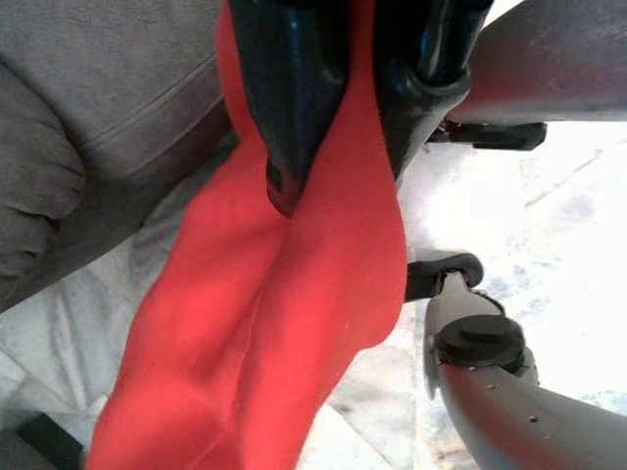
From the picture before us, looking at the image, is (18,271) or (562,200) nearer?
(18,271)

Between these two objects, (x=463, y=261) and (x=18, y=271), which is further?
(x=463, y=261)

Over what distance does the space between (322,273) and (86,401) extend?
3.252 ft

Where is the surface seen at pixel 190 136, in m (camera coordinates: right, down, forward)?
(-0.113, -0.086, 0.343)

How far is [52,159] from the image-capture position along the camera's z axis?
24.4cm

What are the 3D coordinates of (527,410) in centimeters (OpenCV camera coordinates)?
(14.2, 12.1, 26.2)

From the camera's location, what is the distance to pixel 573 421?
0.784ft

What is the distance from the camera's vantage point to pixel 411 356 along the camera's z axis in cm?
73.0

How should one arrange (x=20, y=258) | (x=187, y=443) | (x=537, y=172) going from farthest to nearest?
(x=537, y=172)
(x=20, y=258)
(x=187, y=443)

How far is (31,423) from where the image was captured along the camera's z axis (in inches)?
32.52

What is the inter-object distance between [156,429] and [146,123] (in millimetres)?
244

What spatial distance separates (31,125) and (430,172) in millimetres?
551

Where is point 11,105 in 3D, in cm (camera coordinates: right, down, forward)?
(-18.9, -7.9, 23.6)

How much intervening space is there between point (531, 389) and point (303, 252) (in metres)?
0.293

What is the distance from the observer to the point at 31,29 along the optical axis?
0.827 ft

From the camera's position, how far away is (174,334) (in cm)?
12.9

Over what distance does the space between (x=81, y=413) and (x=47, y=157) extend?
0.827 m

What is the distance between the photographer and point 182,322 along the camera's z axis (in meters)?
0.128

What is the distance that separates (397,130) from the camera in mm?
62

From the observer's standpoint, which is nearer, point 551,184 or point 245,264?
point 245,264

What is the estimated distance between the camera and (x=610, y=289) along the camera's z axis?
0.667 m

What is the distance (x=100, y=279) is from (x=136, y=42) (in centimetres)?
63.4

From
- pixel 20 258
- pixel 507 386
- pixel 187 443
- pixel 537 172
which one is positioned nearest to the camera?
pixel 187 443
